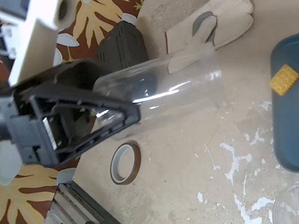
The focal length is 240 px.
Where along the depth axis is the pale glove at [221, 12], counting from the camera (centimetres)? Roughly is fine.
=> I'd estimate 51 cm.
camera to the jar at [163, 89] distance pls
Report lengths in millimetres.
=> Roughly 221 mm from the viewpoint.
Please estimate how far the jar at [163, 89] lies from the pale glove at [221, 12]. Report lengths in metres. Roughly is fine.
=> Looks like 0.38 m.
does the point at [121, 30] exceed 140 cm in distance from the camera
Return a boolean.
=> False
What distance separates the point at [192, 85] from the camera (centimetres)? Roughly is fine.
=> It's roughly 21 cm from the lens.
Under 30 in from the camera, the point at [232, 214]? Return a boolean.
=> True
